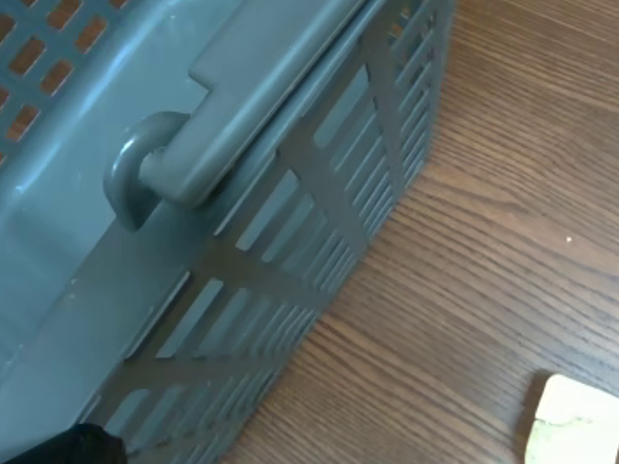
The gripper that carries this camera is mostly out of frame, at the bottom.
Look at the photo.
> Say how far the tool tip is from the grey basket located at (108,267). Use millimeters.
roughly 69 mm
